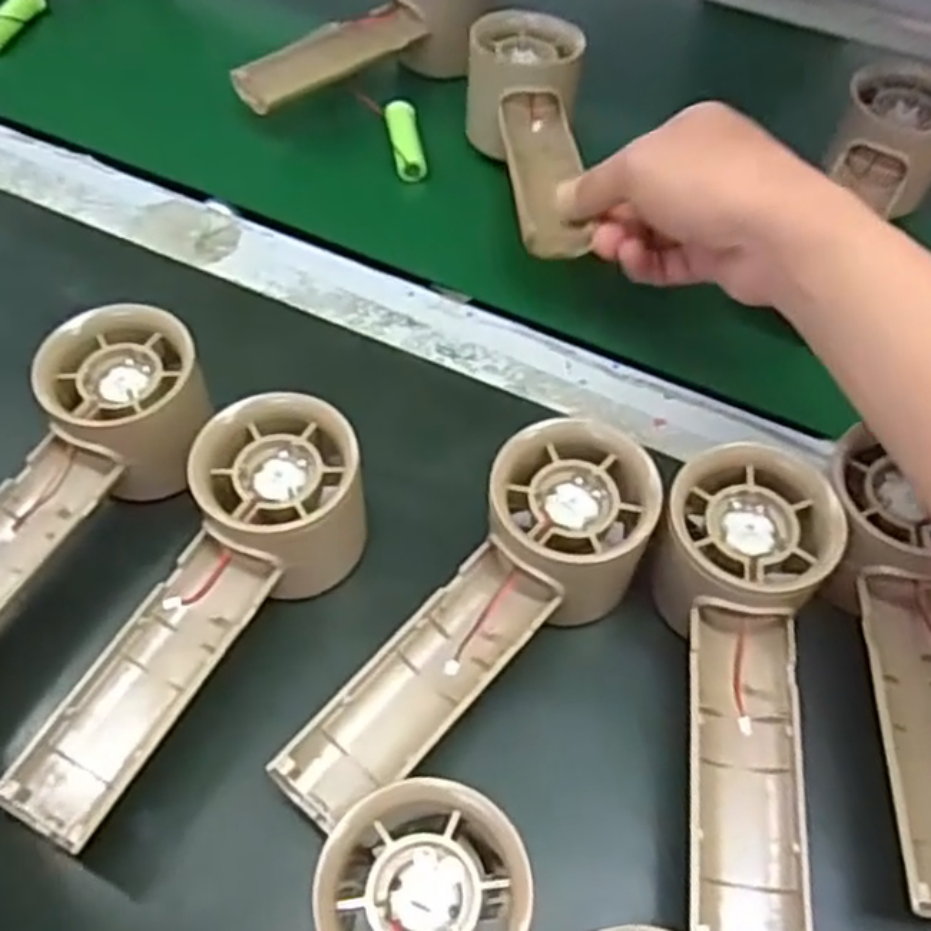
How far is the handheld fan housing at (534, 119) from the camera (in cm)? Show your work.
Opposite edges: (522, 9), (531, 255)
Real span: about 12.0 cm
Span in the image = sqrt((531 - 522)^2 + (255 - 9)^2) = 246 px
Focal length: about 920 px
Depth = focal length * real span / span in the image = 920 * 12.0 / 246 = 44.9 cm
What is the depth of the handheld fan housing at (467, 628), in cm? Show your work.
Opposite edges: (618, 430), (324, 834)
Real span: about 16.4 cm
Span in the image = sqrt((618 - 324)^2 + (834 - 430)^2) = 500 px
Depth = focal length * real span / span in the image = 920 * 16.4 / 500 = 30.2 cm
